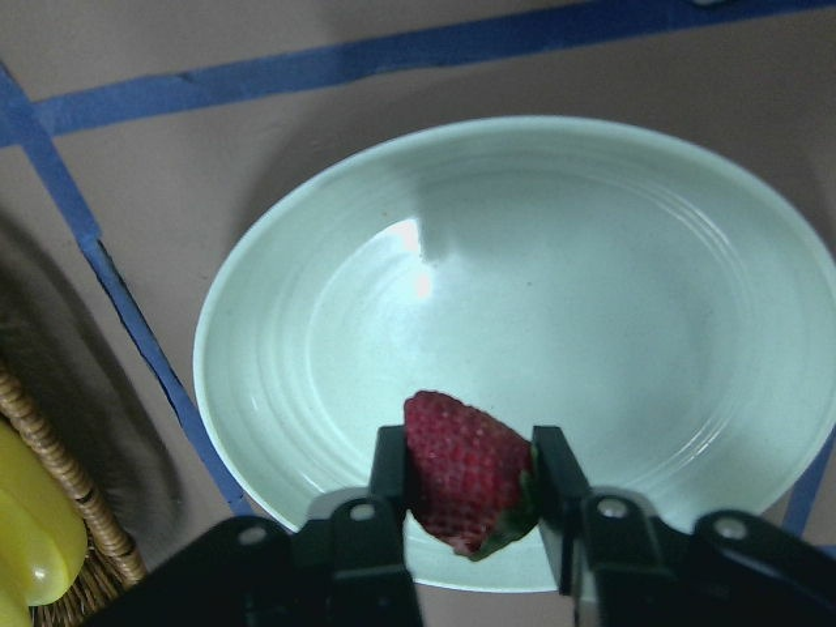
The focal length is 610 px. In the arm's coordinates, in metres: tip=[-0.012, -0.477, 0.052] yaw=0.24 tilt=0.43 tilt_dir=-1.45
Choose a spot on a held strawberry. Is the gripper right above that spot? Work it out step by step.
Held strawberry: at (460, 486)
Spot straight below the gripper: (472, 459)
Error right in the image ~ -0.003 m
Error up in the image ~ 0.015 m (measured in the arm's xy plane; from this camera angle, the point appears below the landing spot)
Image right, in the arm's axes = (cos(yaw), sin(yaw)) = (cos(0.24), sin(0.24)) = (0.971, 0.238)
Image up, in the arm's axes = (-sin(yaw), cos(yaw)) = (-0.238, 0.971)
Move = error right * image right + error up * image up = -0.003 * (0.971, 0.238) + 0.015 * (-0.238, 0.971) = (-0.006, 0.014) m
New position = tip + move = (-0.012, -0.477) + (-0.006, 0.014) = (-0.018, -0.463) m
Length of the move = sqrt((-0.006)**2 + 0.014**2) = 0.015 m
Lined up (within 0.02 m)? 0.015 < 0.02, so yes
